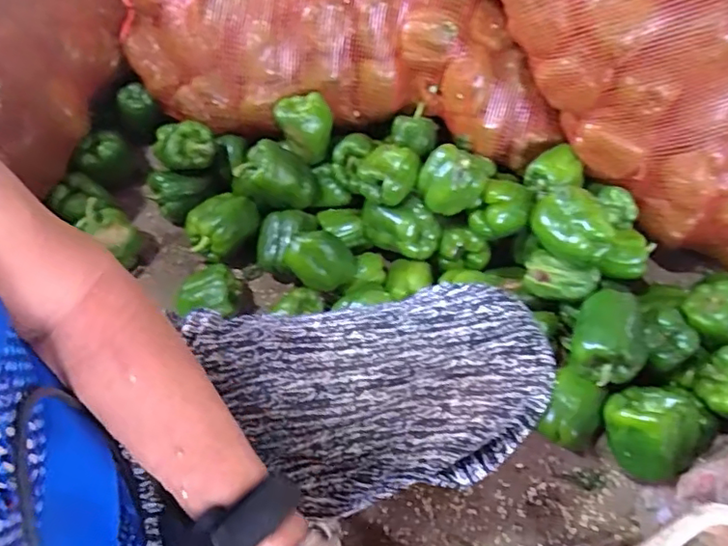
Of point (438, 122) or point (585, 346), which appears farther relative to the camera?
point (438, 122)

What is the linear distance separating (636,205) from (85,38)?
86.0 cm

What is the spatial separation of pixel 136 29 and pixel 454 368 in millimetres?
839

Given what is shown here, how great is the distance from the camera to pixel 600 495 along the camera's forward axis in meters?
0.754

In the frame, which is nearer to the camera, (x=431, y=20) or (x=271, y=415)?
(x=271, y=415)

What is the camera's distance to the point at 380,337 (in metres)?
0.411

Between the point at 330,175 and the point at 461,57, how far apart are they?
0.834 ft

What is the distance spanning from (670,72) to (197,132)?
64.7cm

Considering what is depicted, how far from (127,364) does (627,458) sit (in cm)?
64.4

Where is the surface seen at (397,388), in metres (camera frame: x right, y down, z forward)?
(0.023, 0.080, 0.397)

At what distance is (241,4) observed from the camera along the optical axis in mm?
833

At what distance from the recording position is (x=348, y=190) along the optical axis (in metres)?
0.880

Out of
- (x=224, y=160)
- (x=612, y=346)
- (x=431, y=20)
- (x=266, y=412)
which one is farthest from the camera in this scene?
(x=224, y=160)

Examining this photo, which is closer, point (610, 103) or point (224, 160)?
point (610, 103)

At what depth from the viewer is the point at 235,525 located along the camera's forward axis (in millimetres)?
287

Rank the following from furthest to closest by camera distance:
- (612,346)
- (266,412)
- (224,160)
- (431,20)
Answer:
1. (224,160)
2. (431,20)
3. (612,346)
4. (266,412)

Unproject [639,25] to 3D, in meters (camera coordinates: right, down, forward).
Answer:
(0.324, -0.291, 0.675)

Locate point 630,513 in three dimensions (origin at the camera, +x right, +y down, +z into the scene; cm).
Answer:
(34.5, 31.1, 74.2)

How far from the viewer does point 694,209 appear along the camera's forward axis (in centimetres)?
80.8

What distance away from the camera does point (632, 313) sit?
741mm

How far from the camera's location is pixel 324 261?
0.787 metres

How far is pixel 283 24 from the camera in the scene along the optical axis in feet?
2.802

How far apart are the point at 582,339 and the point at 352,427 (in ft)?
1.445
